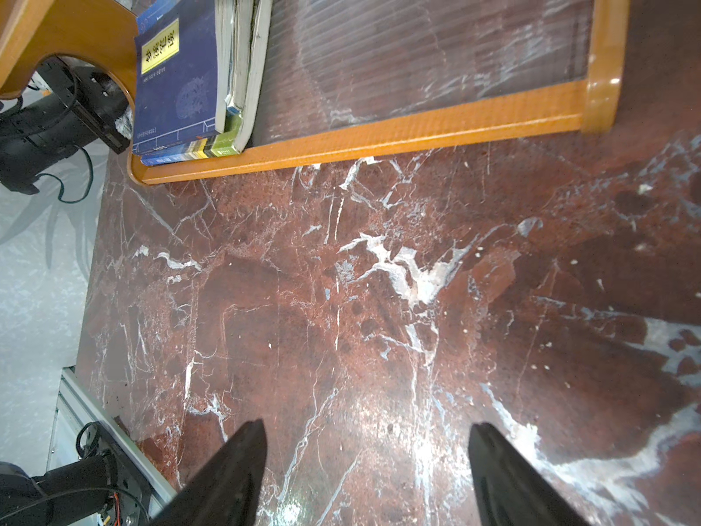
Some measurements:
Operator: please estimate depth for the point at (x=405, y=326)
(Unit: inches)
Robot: It's about 7.6 inches away.
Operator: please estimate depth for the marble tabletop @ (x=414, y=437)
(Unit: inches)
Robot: It's about 7.2 inches away.
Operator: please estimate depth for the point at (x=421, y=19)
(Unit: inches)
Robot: It's about 8.1 inches away.
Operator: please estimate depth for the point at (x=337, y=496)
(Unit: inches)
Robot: It's about 8.3 inches away.
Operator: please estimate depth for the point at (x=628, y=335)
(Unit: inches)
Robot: It's about 5.0 inches away.
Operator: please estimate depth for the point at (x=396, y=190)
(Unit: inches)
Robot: It's about 8.2 inches away.
